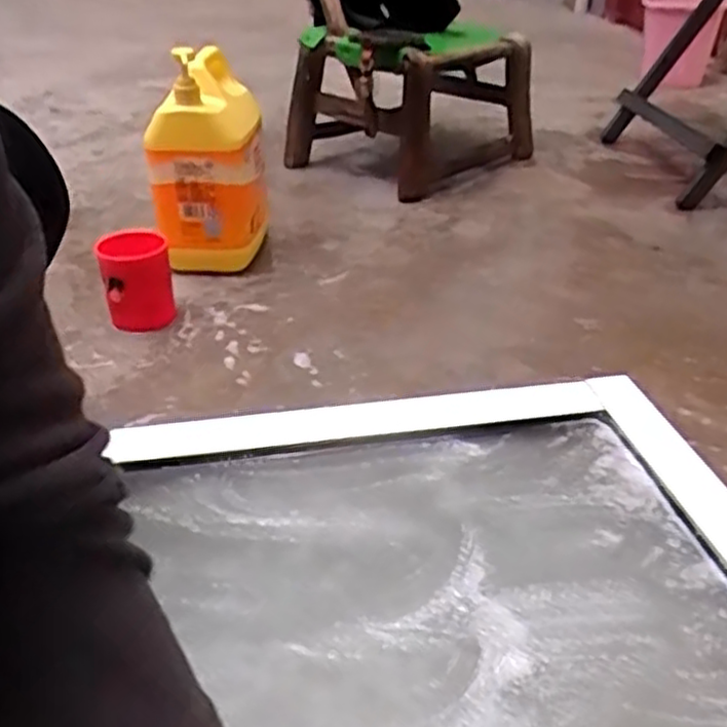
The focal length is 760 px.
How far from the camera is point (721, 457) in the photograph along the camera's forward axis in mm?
748

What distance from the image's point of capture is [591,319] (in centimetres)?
99.4

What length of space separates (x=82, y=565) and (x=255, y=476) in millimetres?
494

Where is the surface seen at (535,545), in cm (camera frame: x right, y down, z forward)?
(14.3, 15.1, 63.2)

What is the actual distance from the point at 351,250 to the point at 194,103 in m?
0.329

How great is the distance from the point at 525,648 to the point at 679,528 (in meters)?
0.192

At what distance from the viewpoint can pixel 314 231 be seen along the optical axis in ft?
4.083

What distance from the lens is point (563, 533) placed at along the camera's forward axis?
642 mm

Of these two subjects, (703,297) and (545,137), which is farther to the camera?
(545,137)

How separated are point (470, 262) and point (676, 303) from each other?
297 mm

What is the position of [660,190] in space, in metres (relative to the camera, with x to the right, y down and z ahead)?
(0.537, -0.312, 1.373)

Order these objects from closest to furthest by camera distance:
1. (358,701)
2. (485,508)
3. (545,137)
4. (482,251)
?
(358,701) → (485,508) → (482,251) → (545,137)

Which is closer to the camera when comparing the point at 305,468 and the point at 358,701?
the point at 358,701

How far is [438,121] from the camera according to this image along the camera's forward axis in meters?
1.798

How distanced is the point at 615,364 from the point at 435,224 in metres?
0.456

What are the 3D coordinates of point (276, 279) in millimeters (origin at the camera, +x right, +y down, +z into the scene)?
(-124, -120, 1088)

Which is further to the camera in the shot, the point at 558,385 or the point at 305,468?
the point at 558,385

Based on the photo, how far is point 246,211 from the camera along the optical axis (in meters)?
1.100

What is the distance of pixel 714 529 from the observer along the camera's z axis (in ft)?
2.071

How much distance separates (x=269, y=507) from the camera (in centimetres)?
66.9

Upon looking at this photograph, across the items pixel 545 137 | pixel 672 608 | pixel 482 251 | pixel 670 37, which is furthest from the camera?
pixel 670 37

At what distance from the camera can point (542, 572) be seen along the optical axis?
608mm

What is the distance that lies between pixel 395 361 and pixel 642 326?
0.313 meters
